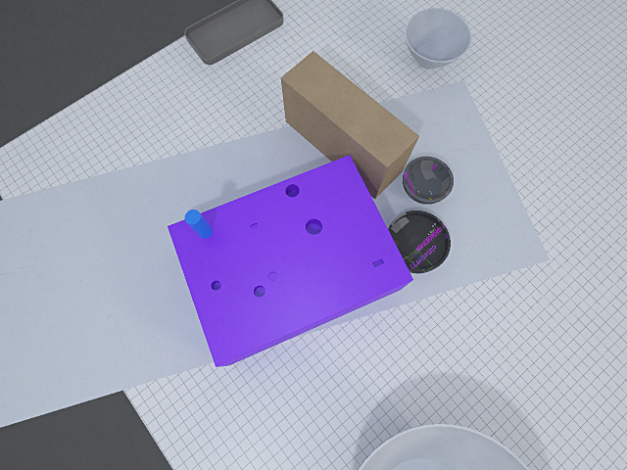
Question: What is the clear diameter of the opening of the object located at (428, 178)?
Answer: 2 in

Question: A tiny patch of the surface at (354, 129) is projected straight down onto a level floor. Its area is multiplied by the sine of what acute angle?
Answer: 89°

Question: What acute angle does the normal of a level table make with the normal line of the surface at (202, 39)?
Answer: 0°

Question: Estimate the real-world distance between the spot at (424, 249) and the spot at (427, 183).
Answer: 3 in

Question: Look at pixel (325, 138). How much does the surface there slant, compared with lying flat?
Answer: 90°

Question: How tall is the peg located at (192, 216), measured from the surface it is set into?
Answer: 2 in

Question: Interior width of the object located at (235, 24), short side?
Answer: 2 in

